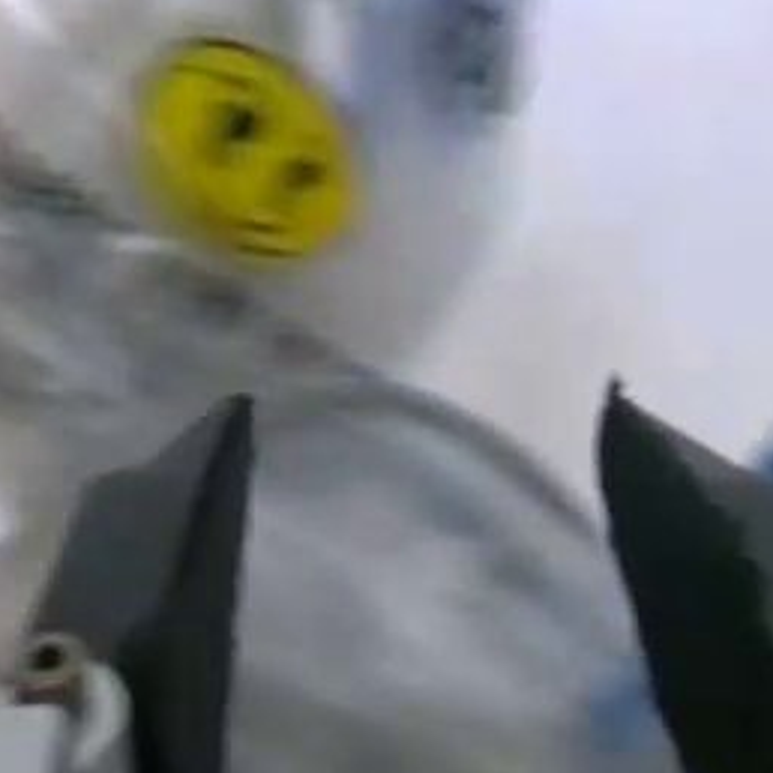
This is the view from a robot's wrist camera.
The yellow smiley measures 9.1 centimetres across.
